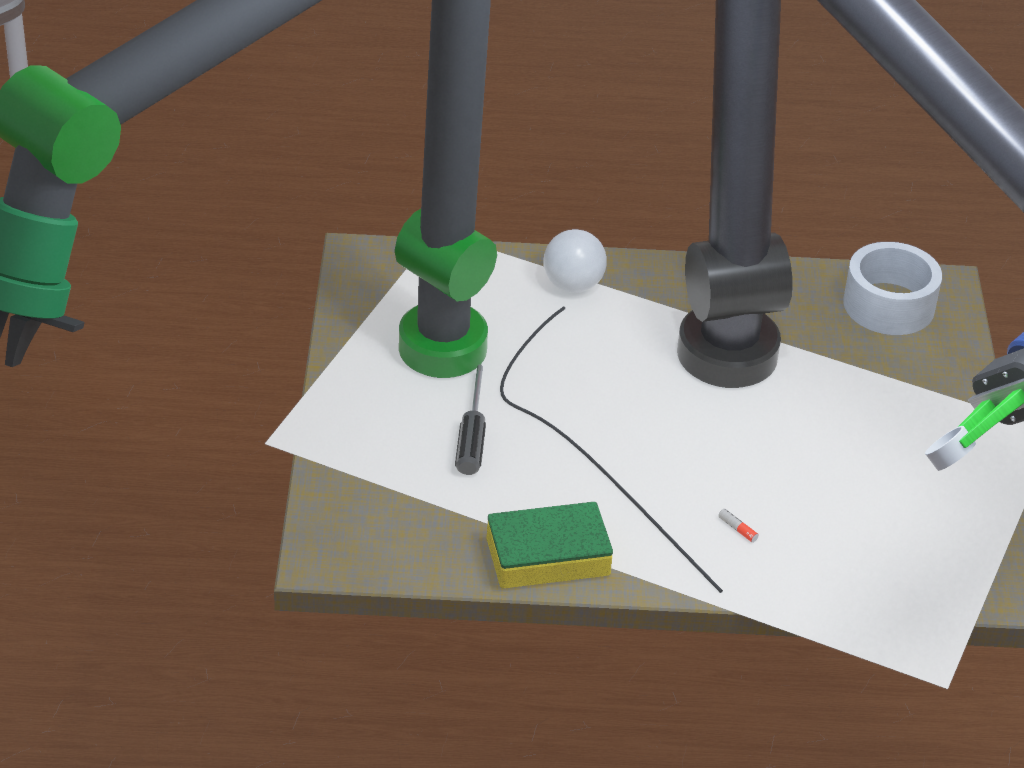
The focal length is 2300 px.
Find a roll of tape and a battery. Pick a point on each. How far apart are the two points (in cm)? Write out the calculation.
Roll of tape: pixel (891, 305), depth ≈ 238.6 cm
Battery: pixel (738, 525), depth ≈ 217.6 cm
Offset across the image ≈ 28.0 cm
Depth offset = 238.6 − 217.6 = 21.0 cm
Distance = √(offset across the image² + depth offset²) = √(28.0² + 21.0²) = 35.0 cm
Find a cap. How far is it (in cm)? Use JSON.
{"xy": [948, 449], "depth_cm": 182.2}
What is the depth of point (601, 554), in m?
2.108
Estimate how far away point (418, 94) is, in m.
4.012
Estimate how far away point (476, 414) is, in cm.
225.5
